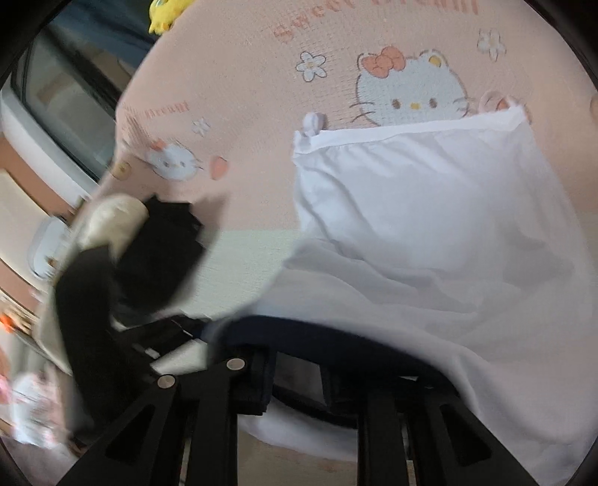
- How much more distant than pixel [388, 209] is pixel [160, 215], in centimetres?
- 10.8cm
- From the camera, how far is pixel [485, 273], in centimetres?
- 15.2cm
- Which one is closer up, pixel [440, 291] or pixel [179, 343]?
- pixel [179, 343]
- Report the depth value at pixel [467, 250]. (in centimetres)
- 17.0cm
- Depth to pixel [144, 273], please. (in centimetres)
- 30.3cm
